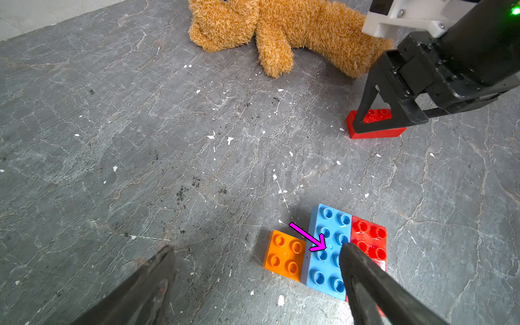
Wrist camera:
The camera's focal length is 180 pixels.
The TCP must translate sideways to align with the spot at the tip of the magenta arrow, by 0.05m right.
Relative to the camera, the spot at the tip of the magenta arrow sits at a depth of 0.15m.
